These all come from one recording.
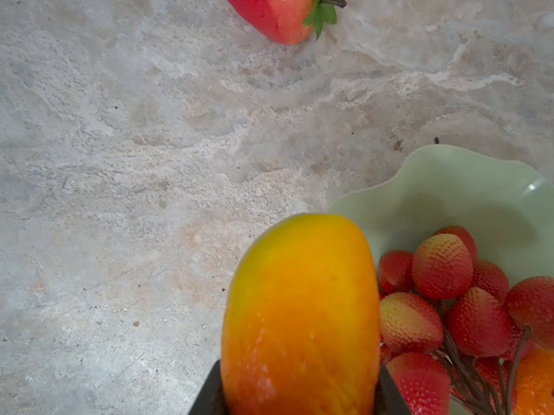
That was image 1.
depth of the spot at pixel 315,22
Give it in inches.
8.3

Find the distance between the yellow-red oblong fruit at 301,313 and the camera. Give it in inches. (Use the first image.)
2.9

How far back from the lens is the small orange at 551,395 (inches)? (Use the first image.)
6.9

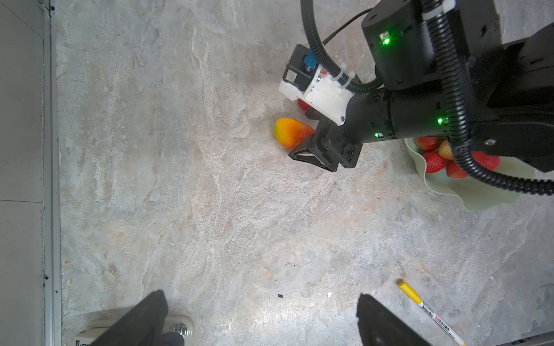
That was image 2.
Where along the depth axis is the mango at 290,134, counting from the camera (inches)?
14.0

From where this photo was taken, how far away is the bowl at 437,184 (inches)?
15.8

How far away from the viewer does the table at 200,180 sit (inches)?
13.1

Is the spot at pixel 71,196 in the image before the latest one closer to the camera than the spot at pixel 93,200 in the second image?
Yep

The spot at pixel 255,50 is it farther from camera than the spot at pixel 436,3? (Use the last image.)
Yep

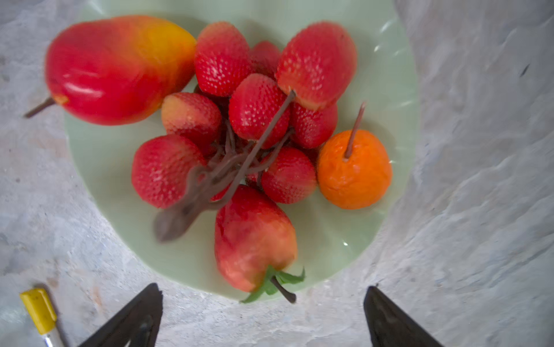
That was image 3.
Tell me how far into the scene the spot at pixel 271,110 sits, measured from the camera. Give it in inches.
4.1

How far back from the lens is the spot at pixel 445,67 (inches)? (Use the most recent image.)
7.5

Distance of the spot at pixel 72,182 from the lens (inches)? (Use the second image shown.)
11.9

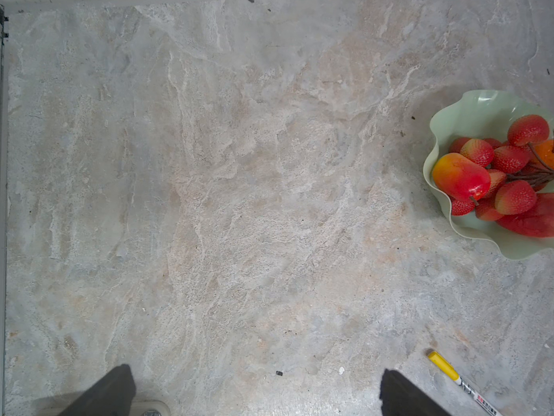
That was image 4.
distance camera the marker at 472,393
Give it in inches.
14.6

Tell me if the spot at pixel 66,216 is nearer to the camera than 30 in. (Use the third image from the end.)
Yep

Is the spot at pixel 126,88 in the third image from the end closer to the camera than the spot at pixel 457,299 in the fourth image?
Yep

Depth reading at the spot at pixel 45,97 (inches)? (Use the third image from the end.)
13.3

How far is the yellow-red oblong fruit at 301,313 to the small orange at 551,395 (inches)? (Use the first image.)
8.2

